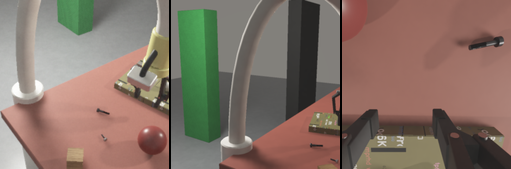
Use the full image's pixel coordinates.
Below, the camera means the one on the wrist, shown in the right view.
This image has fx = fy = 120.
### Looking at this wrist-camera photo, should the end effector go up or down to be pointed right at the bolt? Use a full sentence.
In the camera picture, the vertical way to aim at the bolt is up.

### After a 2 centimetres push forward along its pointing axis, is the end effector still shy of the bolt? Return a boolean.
True

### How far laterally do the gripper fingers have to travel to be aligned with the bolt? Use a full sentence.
Compared with the fingertips, the bolt sits off to the side by 10 centimetres to the right.

